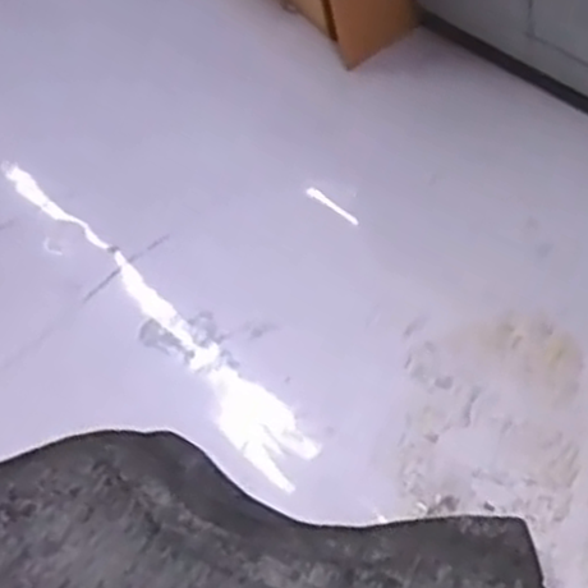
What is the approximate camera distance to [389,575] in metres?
0.363

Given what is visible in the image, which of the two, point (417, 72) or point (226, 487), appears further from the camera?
point (417, 72)

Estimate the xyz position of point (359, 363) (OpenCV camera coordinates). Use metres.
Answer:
(0.031, 0.031, 0.451)

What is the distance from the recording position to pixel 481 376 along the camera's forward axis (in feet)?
1.419

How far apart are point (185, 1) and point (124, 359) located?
1.228 ft

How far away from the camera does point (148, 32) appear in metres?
0.802

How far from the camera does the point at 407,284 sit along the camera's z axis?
1.551ft

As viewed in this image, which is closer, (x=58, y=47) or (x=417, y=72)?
(x=417, y=72)

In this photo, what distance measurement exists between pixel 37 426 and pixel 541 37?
327 millimetres

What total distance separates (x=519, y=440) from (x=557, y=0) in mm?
225

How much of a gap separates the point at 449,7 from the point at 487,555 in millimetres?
329

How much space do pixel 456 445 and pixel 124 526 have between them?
13.6cm

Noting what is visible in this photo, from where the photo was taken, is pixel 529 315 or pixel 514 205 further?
pixel 514 205

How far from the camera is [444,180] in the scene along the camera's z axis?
1.686 feet

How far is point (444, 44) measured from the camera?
1.905ft

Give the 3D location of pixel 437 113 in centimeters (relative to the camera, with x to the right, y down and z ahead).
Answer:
(8.2, -10.2, 55.0)

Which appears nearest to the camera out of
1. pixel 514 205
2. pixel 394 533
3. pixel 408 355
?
pixel 394 533

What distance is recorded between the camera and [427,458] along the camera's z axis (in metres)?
0.412

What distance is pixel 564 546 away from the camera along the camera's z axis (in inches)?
14.76

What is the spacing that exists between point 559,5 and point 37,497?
333 mm

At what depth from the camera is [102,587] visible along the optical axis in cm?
38.6

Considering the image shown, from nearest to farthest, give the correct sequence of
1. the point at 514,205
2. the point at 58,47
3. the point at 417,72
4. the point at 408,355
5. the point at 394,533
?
the point at 394,533
the point at 408,355
the point at 514,205
the point at 417,72
the point at 58,47

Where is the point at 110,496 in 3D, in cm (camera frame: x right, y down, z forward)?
(-7.1, 8.0, 41.0)
